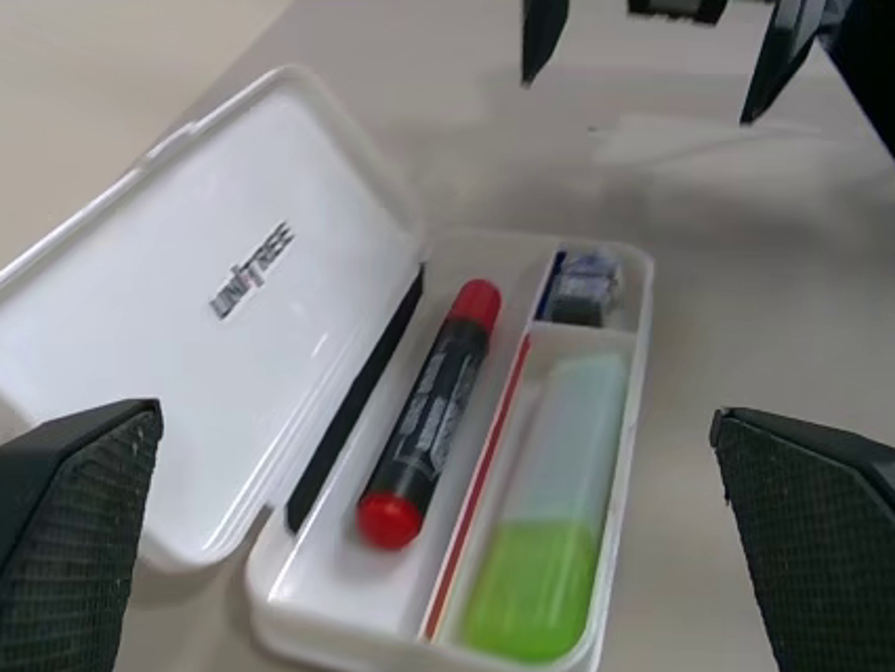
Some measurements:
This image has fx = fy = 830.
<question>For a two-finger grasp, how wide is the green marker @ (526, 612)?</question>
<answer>~1.0 in</answer>
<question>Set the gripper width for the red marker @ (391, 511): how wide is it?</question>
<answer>~0.6 in</answer>
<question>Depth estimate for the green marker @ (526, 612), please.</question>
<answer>~7.3 in</answer>
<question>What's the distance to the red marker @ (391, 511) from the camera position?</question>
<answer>~8.5 in</answer>
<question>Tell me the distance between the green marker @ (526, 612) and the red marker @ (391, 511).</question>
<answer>~1.9 in</answer>
